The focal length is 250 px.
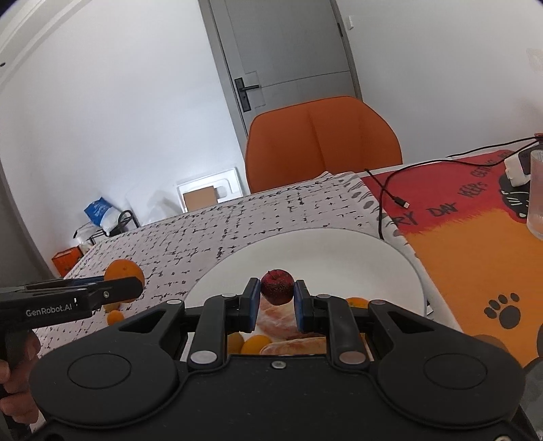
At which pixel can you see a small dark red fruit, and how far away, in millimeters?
(277, 287), 131 millimeters

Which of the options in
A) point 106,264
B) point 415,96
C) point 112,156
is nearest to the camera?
point 106,264

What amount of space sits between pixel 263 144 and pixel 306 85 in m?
1.051

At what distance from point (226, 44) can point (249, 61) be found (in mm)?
206

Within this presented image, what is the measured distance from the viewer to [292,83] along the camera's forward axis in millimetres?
1470

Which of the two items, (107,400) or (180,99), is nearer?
(107,400)

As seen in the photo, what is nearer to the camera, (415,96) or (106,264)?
(106,264)

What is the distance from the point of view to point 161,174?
1714 mm

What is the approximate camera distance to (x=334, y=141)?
75.2cm

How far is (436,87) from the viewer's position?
71.3cm

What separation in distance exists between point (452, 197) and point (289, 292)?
0.345m

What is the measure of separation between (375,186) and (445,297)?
0.252m

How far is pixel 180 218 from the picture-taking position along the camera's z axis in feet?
1.725

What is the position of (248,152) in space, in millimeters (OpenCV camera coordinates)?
(-86, -201, 694)

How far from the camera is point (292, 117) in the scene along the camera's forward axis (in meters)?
0.742

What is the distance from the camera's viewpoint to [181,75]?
1407mm

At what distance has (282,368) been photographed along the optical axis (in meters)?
0.054

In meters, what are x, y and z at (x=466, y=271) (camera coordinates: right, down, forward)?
(0.194, 0.050, 0.207)
